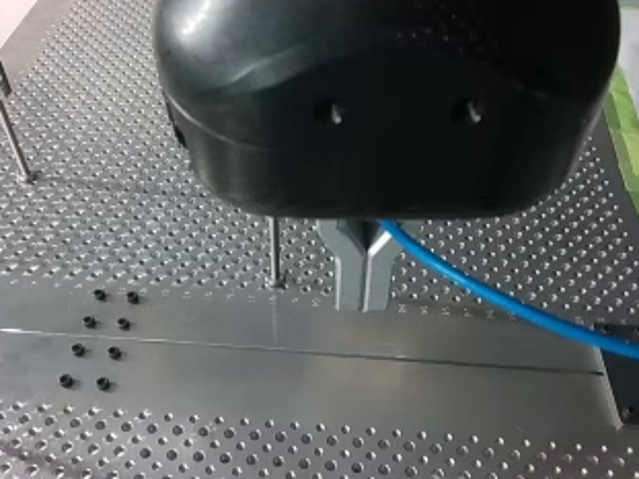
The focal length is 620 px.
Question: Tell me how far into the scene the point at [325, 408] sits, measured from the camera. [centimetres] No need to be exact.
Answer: About 50 cm.

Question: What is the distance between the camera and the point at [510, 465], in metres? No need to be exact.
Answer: About 0.47 m.

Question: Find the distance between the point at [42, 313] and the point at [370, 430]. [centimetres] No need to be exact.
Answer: About 31 cm.

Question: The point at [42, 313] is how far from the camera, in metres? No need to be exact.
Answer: About 0.55 m.

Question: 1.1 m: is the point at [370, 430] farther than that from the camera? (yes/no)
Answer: No.

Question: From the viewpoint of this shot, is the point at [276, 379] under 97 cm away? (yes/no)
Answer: Yes.

